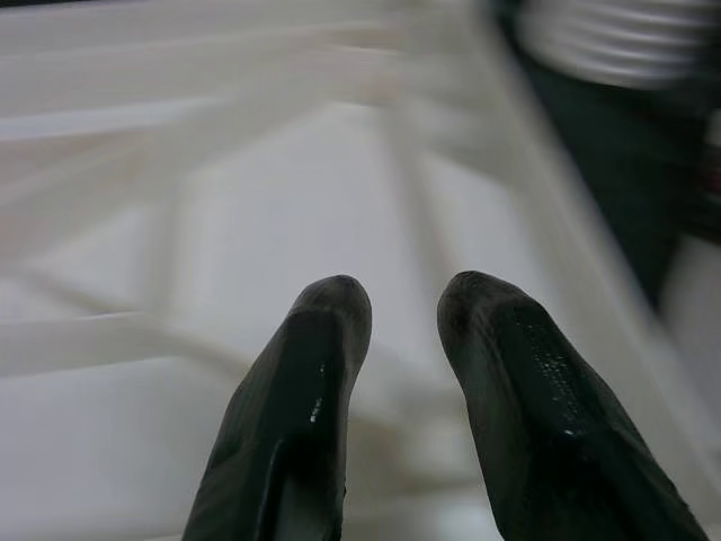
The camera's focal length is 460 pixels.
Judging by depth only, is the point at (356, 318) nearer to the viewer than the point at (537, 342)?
No

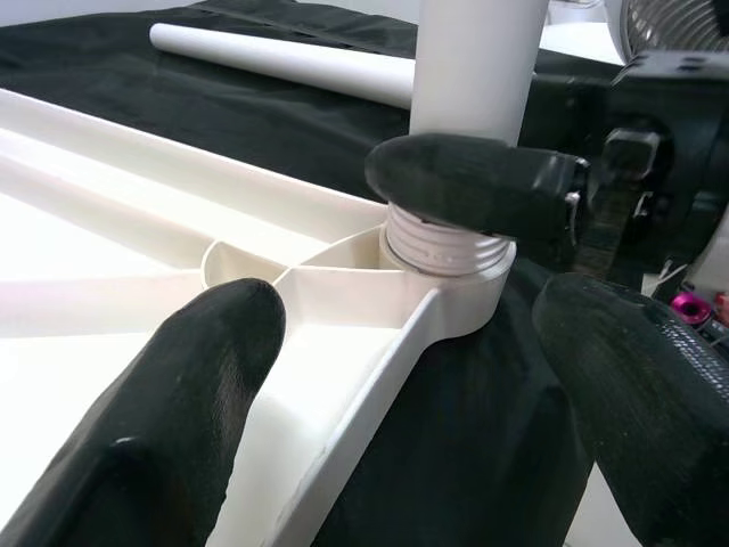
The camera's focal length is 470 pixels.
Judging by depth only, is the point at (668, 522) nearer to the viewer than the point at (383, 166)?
Yes

